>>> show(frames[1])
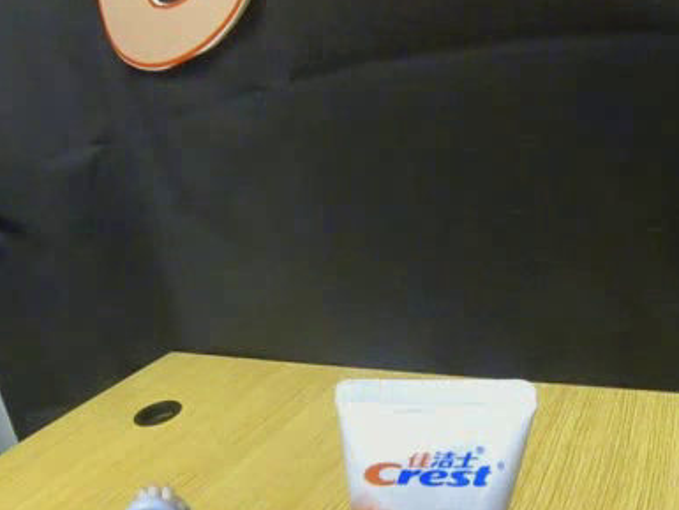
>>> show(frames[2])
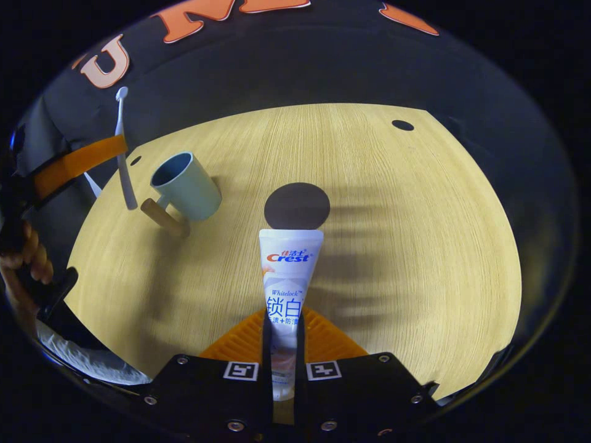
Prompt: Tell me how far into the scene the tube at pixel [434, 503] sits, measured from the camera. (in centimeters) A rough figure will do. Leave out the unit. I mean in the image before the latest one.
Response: 11

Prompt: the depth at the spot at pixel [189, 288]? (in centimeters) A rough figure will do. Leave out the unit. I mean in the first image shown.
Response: 61

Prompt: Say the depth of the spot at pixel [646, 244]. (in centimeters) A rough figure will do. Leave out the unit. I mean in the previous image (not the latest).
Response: 36

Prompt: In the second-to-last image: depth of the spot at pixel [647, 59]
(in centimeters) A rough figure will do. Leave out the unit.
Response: 31

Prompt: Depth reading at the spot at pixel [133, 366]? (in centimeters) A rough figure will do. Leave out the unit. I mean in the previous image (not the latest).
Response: 65

